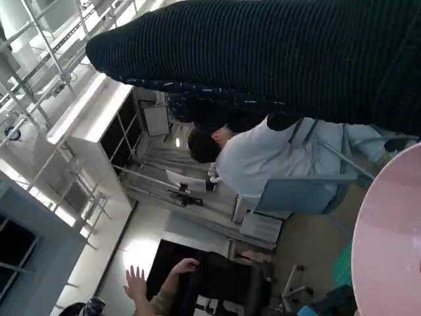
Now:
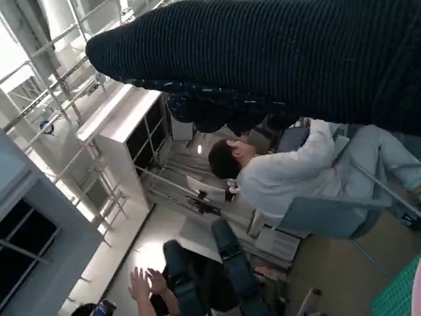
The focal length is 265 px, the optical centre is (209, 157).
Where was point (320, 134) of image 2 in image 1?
hidden
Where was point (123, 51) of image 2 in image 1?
on the gripper
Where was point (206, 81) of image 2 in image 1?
on the gripper
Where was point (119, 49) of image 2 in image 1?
on the gripper
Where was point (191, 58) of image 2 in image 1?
on the gripper
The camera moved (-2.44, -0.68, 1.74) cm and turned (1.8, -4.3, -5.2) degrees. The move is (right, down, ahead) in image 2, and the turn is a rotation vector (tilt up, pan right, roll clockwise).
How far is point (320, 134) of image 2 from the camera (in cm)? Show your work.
In image 1: hidden, so can't triangulate
Depth ≈ 99.3 cm
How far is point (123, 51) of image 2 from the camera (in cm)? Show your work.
In image 1: it moves with the camera, so can't triangulate
Depth ≈ 8.9 cm
